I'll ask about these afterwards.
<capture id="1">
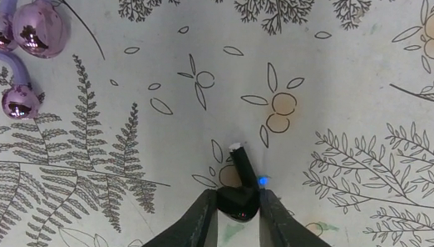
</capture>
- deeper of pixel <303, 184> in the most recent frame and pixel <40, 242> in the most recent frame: pixel <40, 242> in the most recent frame
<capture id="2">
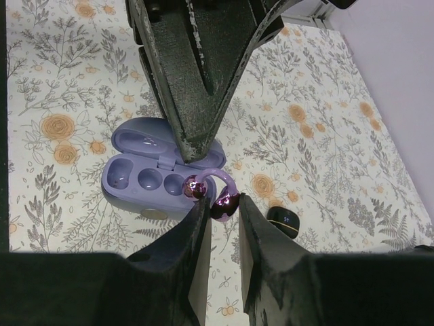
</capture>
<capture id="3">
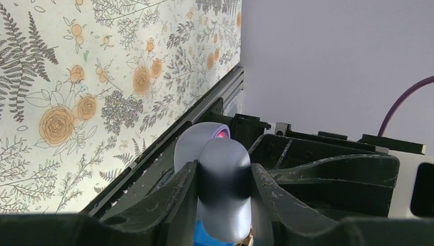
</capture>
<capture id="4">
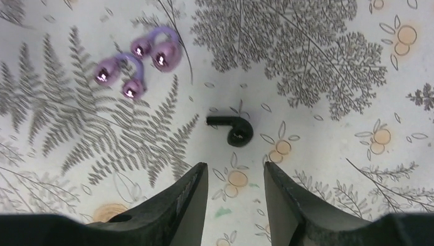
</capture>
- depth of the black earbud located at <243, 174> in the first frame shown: 15 cm
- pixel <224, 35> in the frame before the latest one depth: 70 cm
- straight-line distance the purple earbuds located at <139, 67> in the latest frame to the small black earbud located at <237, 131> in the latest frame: 7 cm
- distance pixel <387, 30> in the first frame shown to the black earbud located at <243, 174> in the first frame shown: 8 cm
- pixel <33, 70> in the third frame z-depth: 25 cm
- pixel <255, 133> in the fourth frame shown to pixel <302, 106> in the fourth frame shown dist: 3 cm
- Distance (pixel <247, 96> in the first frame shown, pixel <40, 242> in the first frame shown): 12 cm
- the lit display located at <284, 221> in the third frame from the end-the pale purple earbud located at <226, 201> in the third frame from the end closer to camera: the pale purple earbud
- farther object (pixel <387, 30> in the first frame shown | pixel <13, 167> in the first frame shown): pixel <13, 167> in the first frame shown
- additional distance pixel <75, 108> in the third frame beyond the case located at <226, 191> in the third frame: 17 cm
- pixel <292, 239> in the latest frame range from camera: 7 cm
